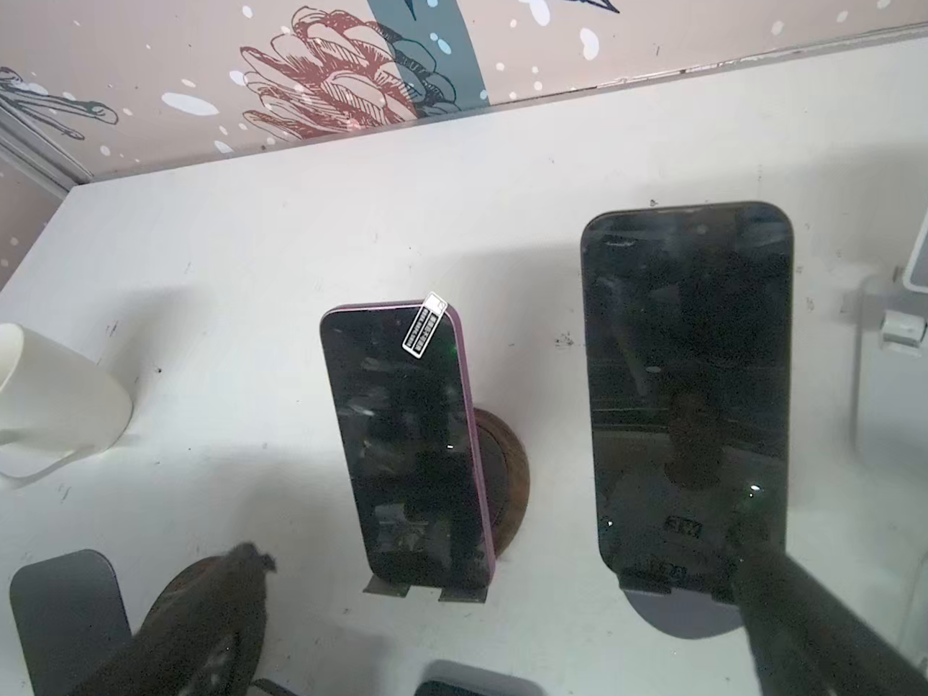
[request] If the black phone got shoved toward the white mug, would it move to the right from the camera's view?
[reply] no
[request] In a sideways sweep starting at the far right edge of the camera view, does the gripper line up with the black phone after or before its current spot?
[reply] before
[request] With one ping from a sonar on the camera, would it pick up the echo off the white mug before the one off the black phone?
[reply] no
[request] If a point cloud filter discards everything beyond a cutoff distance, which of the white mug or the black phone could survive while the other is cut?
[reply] the black phone
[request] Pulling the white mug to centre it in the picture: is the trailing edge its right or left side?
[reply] left
